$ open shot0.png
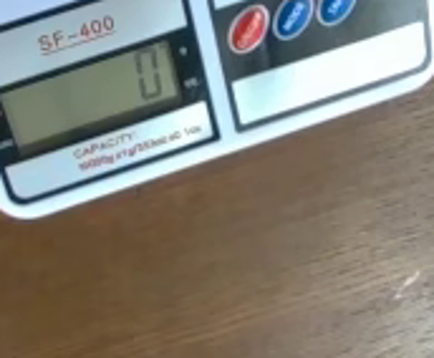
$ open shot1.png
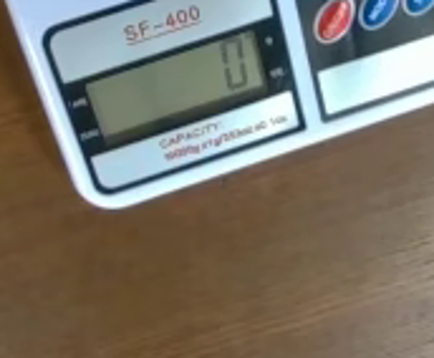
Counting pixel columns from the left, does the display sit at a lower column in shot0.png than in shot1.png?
yes
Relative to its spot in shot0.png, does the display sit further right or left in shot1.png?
right
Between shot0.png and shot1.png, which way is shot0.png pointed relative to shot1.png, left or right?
right
